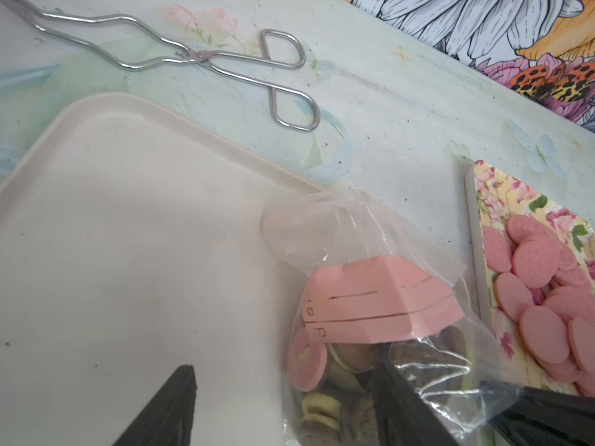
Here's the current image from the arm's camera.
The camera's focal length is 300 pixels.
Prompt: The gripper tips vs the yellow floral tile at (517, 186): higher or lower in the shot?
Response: Lower.

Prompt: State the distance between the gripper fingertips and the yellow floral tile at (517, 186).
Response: 374 mm.

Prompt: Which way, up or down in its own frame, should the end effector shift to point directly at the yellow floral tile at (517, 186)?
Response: Down.

